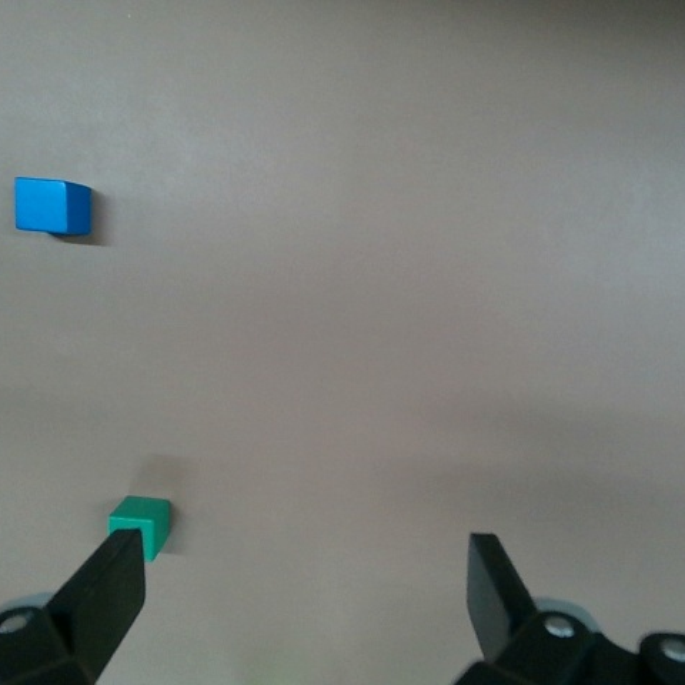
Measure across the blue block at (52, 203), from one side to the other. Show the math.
Physical span ≈ 4.9 cm
Opposite edges: (52, 180), (52, 233)
Span in pixels = 233 - 180 = 53 px
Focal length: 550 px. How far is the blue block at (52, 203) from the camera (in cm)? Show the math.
Depth = focal length · physical span / span in pixels = 550 · 4.9 / 53 = 50.8 cm
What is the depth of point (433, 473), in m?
0.623
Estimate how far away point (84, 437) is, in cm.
61.5
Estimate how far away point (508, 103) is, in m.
0.554
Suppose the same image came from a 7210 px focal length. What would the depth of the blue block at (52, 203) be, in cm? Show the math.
Depth = focal length · physical span / span in pixels = 7210 · 4.9 / 53 = 666.6 cm
